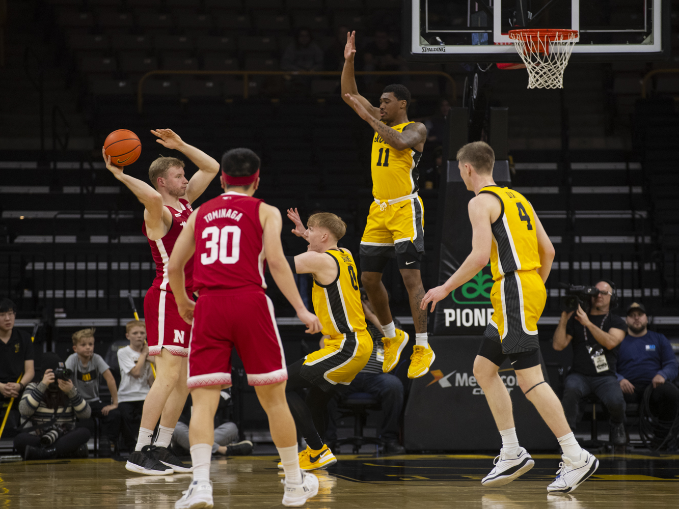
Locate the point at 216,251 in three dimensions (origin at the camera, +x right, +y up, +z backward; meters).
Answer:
(-0.72, 0.02, -9.30)

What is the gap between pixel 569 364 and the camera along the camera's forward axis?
2251cm

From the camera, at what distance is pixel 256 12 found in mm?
34940

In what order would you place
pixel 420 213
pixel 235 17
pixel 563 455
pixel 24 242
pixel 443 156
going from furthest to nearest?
1. pixel 235 17
2. pixel 24 242
3. pixel 443 156
4. pixel 420 213
5. pixel 563 455

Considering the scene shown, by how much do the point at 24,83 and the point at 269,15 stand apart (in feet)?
18.6

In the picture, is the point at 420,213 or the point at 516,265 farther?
the point at 420,213

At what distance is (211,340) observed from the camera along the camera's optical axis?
9.29m

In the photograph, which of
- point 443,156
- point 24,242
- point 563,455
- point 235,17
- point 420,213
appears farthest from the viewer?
point 235,17

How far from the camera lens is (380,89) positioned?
29.8 metres

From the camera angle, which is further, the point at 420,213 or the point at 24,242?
the point at 24,242

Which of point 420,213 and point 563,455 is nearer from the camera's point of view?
point 563,455

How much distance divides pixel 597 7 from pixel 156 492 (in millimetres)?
7172

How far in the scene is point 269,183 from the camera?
2717cm

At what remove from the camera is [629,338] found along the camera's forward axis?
19589 millimetres

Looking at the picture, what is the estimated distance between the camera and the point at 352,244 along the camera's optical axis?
2330cm

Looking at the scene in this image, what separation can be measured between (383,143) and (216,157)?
1309 cm

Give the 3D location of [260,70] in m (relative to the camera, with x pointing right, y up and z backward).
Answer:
(-1.60, 3.71, -32.25)

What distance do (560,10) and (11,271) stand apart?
10.5 meters

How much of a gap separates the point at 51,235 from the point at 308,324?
55.6 ft

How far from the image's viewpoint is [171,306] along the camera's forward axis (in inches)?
496

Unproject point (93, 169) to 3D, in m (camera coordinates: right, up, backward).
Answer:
(-4.30, 1.49, -27.97)

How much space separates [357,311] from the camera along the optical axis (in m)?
13.4

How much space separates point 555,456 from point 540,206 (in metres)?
11.0
